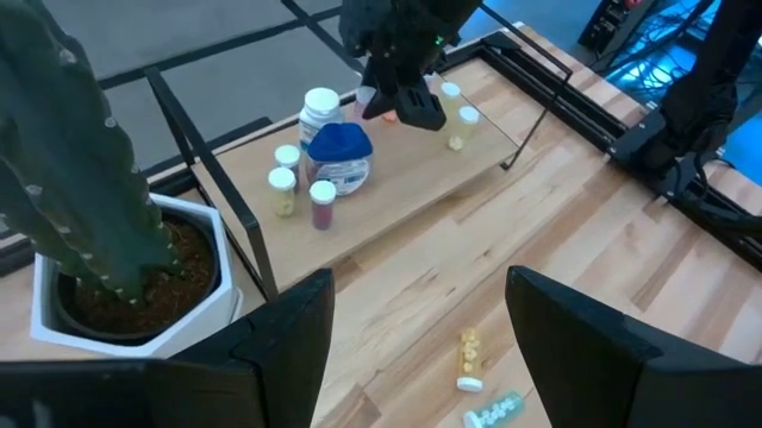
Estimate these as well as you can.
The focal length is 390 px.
Q: how far the yellow bottle near column 469, row 352 from gripper fingers
I need it in cm. Digits only.
A: 35.8
Q: how far is the hand from the tall green cactus near column 75, row 201 at the finger tips
I need it in cm. Digits only.
A: 16.7
Q: Estimate how much forward motion is left before the fingertips draw level with the potted cactus near column 136, row 293. I need it in cm. Digits only.
A: 14.0
Q: Teleop check: in the wrist view, should I jog up or down to line up with the potted cactus near column 136, row 293, and how far? I need it in cm.
A: 8.8 down
